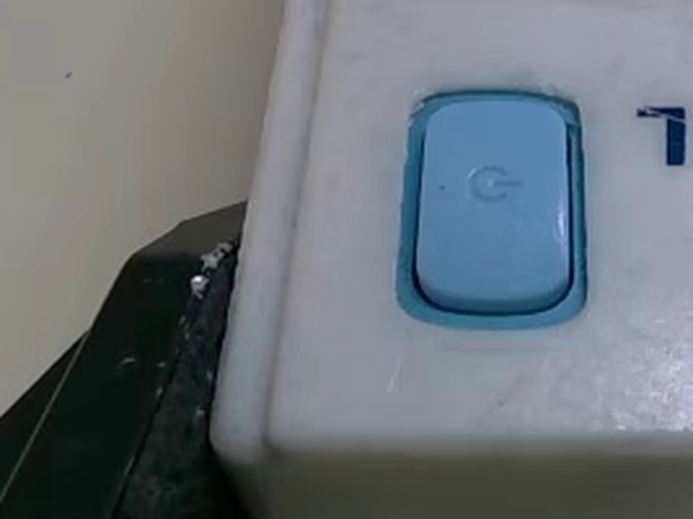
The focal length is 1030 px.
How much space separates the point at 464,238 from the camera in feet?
0.23

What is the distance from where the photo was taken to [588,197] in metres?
0.07

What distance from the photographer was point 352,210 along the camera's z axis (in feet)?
0.24

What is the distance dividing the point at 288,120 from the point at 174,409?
0.075 feet

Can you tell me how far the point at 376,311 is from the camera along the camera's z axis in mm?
70

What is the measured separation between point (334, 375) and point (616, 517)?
0.02 m

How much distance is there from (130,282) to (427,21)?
1.18 inches

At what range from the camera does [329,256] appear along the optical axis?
0.07 meters

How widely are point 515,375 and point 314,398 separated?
0.01m

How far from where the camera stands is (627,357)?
0.216 feet

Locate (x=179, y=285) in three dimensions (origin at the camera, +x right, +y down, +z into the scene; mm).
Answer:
(-11, 2, 74)

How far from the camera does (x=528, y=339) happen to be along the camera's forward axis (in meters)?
0.07

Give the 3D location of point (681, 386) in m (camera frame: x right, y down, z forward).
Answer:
(0.021, 0.008, 0.064)

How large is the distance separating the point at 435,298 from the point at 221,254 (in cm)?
1.7

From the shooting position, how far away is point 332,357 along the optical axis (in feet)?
0.23

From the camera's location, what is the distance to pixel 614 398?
0.07m

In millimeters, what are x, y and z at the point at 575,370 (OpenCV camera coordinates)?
(15, 7, 66)
